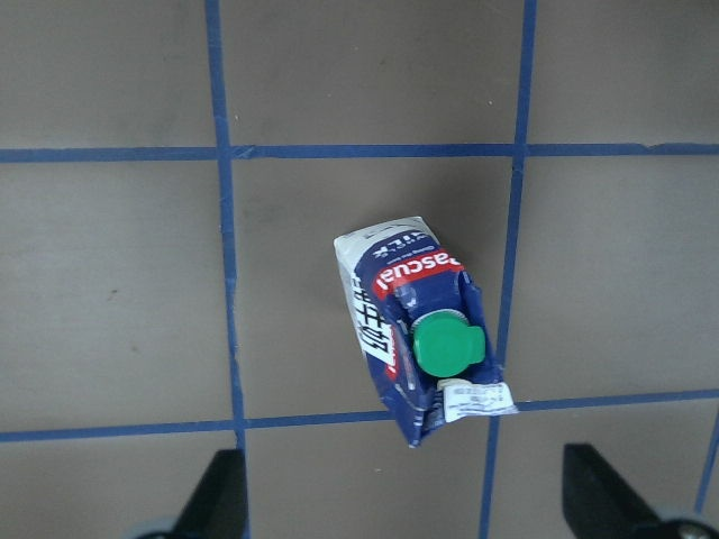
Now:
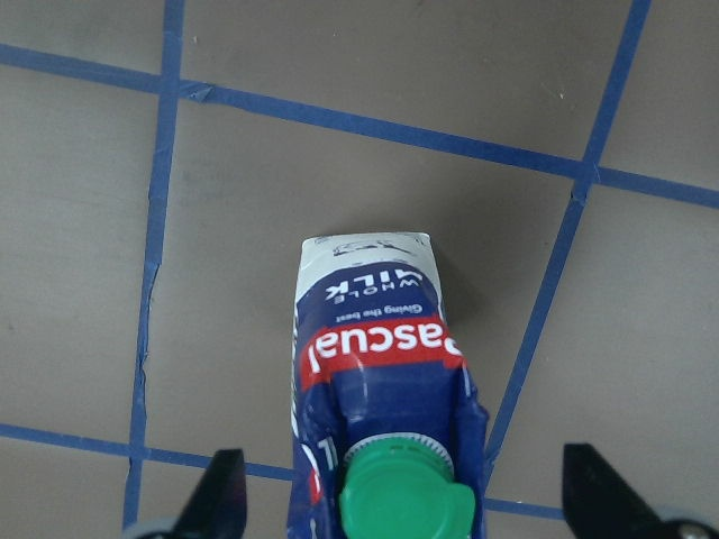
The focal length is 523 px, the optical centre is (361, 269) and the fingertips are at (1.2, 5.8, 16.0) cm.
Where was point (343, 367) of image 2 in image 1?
[399, 284]
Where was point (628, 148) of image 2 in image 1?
[544, 128]
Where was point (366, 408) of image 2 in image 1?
[417, 301]
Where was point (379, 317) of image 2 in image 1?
[411, 256]
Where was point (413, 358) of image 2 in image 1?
[435, 271]
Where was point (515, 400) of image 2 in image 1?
[507, 323]
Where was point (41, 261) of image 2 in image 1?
[149, 294]
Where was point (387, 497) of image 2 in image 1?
[438, 340]
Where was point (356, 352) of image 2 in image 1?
[404, 275]
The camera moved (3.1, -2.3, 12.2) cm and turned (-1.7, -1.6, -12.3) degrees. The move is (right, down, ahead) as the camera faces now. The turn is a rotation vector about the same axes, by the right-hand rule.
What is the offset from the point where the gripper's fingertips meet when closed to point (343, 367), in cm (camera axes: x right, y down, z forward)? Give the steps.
Same point in image 1: (399, 284)
Lens distortion: small
With the camera's turn undone = (399, 284) rotated by (1.7, 1.6, 12.3) degrees = (411, 278)
Shift in y = 278 - 367 = -89 px
Pixels from centre = 278 - 269 = 9 px
Depth = (focal length * move down - pixels from centre * move ahead) / shift = (523 * (-2.3) - 9 * 12.2) / (-89) = (-1202.9 - 109.8) / (-89) = -1312.7 / (-89) = 14.7 cm
Right of the camera = (x - centre x) * depth / focal length = (343 - 361) * 14.7 / 523 = -0.5 cm
Down from the camera = (y - centre y) * depth / focal length = (367 - 269) * 14.7 / 523 = 2.8 cm
From the fingertips = (right, down, depth) - fingertips = (-0.5, 2.8, 14.7) - (1.2, 5.8, 16.0) = (-1.7, -3.0, -1.3) cm
Between the fingers? no
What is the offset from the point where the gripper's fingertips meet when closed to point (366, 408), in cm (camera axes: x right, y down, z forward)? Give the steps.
Same point in image 1: (417, 301)
Lens distortion: small
With the camera's turn undone = (417, 301) rotated by (1.7, 1.6, 12.3) degrees = (425, 298)
Shift in y = 298 - 408 = -110 px
Pixels from centre = 298 - 269 = 29 px
Depth = (focal length * move down - pixels from centre * move ahead) / shift = (523 * (-2.3) - 29 * 12.2) / (-110) = (-1202.9 - 353.8) / (-110) = -1556.7 / (-110) = 14.2 cm
Right of the camera = (x - centre x) * depth / focal length = (366 - 361) * 14.2 / 523 = 0.1 cm
Down from the camera = (y - centre y) * depth / focal length = (408 - 269) * 14.2 / 523 = 3.8 cm
From the fingertips = (right, down, depth) - fingertips = (0.1, 3.8, 14.2) - (1.2, 5.8, 16.0) = (-1.1, -2.0, -1.8) cm
Between the fingers? no
